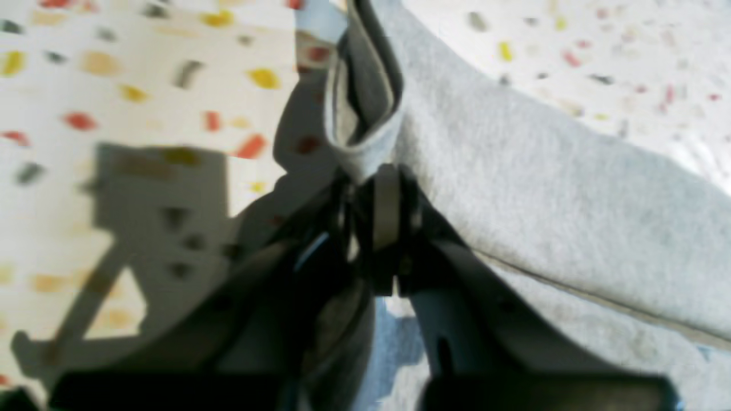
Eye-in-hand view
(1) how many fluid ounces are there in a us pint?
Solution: 16 fluid ounces
(2) Compare the depth of the T-shirt @ (542, 183) and the spot at (205, 337). Which is farther?
Solution: T-shirt @ (542, 183)
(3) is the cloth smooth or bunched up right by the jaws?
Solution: bunched up
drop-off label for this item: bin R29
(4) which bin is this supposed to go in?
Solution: it should go in bin R29.
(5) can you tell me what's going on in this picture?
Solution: a dark gripper is reaching in at some grey fabric on a pale surface covered in colourful specks.
